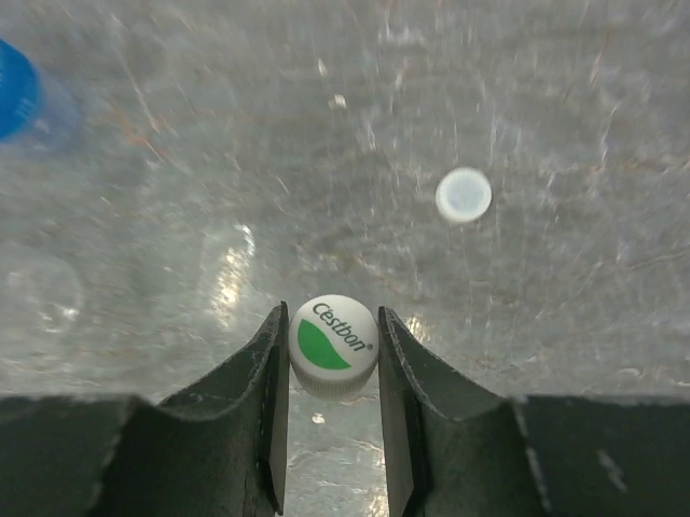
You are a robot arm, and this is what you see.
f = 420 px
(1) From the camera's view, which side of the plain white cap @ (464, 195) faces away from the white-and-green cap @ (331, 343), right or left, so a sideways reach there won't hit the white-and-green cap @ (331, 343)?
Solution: Right
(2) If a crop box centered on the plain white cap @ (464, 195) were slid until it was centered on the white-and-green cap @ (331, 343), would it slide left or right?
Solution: Left
